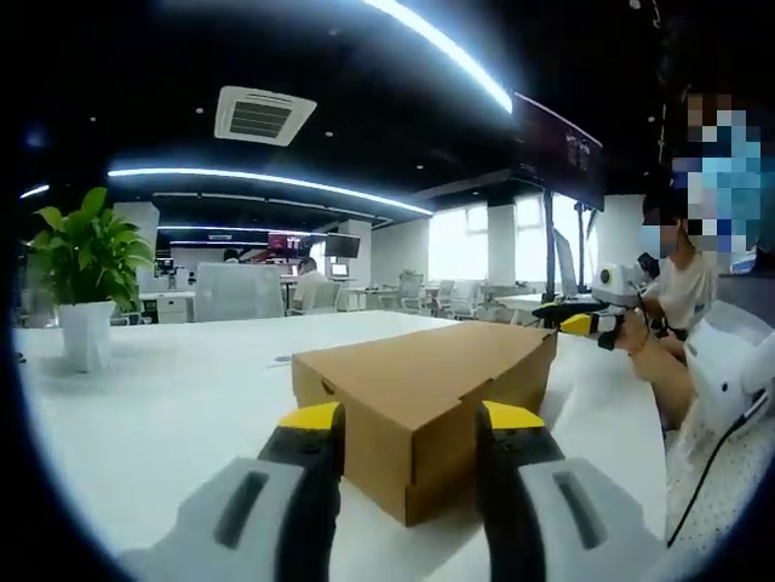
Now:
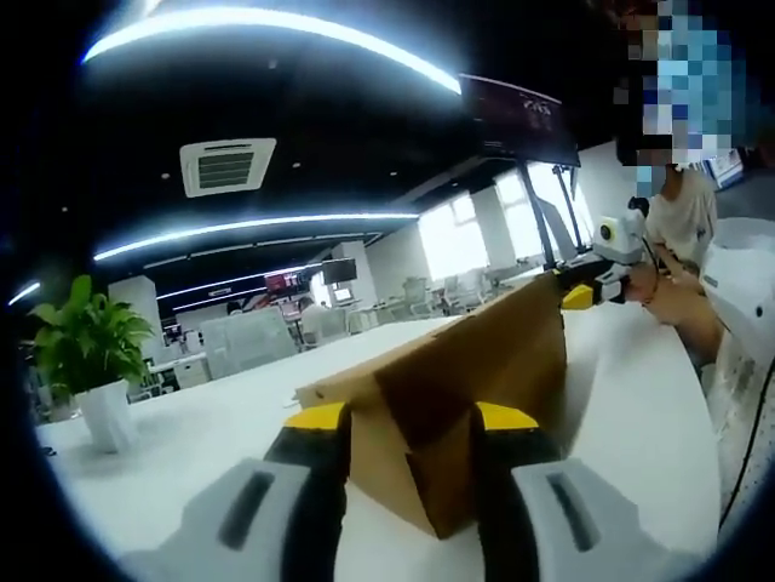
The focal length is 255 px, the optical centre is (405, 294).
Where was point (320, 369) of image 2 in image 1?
[305, 337]
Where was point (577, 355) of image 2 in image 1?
[555, 385]
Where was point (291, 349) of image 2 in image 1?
[277, 311]
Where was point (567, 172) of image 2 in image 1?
[588, 212]
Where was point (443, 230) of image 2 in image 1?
[452, 234]
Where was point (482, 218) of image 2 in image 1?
[493, 233]
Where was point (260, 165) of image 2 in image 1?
[294, 124]
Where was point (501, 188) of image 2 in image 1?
[519, 209]
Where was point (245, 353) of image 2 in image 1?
[233, 303]
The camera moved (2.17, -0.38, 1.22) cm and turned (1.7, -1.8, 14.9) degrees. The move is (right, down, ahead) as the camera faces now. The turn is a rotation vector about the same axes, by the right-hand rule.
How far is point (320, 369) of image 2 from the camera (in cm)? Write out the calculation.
Same point in image 1: (305, 337)
Lens distortion: small
Without the rotation = (305, 337) rotated by (-1.7, 1.8, -14.9) degrees = (329, 367)
Parallax in x = 329 - 320 = 9 px, too small to triangulate
Depth by eye: about 66.4 cm
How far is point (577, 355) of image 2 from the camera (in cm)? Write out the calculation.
Same point in image 1: (555, 385)
Lens distortion: too large to triangulate
Depth by eye: about 31.9 cm
